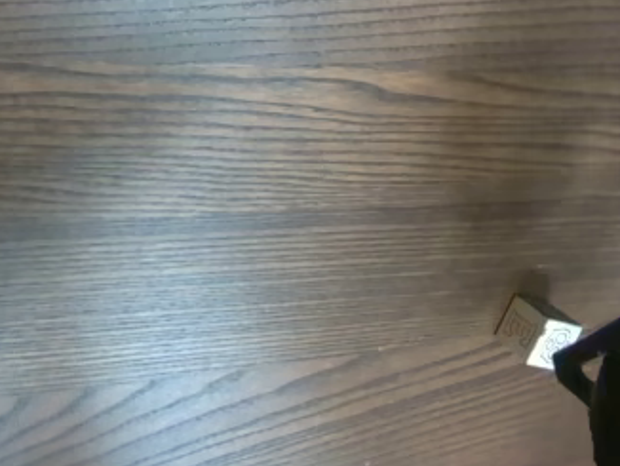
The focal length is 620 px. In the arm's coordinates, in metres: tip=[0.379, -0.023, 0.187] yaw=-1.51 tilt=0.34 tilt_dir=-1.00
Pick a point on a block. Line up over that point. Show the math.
Block: at (537, 330)
Where the gripper would land: (125, 115)
Gap right in the picture ≈ 0.230 m
Gap up in the picture ≈ -0.138 m
Picture right, in the arm's axes = (cos(yaw), sin(yaw)) = (cos(-1.51), sin(-1.51)) = (0.061, -0.998)
Picture up, in the arm's axes = (-sin(yaw), cos(yaw)) = (0.998, 0.061)
Move = gap right × picture right + gap up × picture up = 0.230 × (0.061, -0.998) + (-0.138) × (0.998, 0.061) = (-0.124, -0.238) m
Goal = tip + move = (0.379, -0.023) + (-0.124, -0.238) = (0.255, -0.261) m
Length of the move = √((-0.124)² + (-0.238)²) = 0.268 m
Lined up to begin with (within 0.02 m)? 0.268 ≥ 0.02, so no
